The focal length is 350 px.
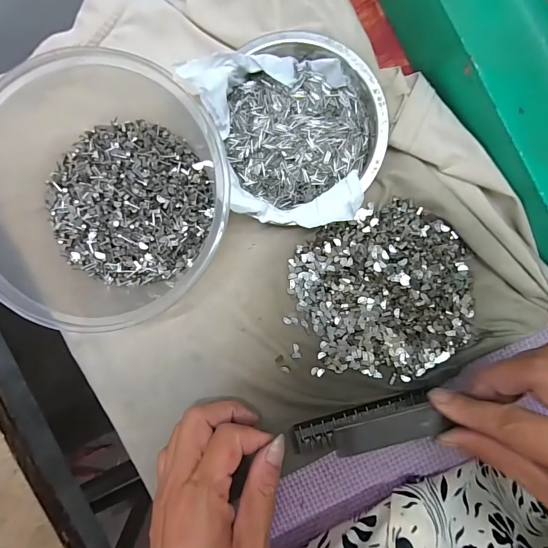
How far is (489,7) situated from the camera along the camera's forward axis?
0.648 ft

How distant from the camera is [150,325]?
24.8 cm

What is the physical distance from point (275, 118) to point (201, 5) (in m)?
0.096

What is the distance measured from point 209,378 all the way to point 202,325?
39mm

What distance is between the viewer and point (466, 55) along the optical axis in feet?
0.670

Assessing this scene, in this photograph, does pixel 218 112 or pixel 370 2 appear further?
pixel 370 2

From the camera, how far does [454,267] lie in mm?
242

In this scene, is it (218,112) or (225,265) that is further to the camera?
(225,265)

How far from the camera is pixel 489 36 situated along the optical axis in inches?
7.84

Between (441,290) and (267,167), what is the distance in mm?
148

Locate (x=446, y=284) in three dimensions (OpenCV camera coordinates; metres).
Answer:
(0.118, 0.007, 0.240)

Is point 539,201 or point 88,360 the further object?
point 88,360

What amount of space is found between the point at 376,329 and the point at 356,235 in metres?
0.067

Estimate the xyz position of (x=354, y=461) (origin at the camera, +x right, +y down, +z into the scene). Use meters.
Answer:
(0.058, 0.135, 0.256)

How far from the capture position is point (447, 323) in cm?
24.3

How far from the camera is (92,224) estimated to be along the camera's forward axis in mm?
218

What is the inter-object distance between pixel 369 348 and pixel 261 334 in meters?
0.076

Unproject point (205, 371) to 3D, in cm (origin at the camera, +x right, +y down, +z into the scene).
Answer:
(-4.9, 6.9, 25.2)

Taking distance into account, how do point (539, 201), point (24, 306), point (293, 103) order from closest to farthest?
point (24, 306) < point (539, 201) < point (293, 103)

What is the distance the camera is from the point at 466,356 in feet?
0.807

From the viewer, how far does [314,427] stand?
9.53 inches

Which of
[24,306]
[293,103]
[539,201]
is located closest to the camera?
[24,306]

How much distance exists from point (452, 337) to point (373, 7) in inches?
9.71
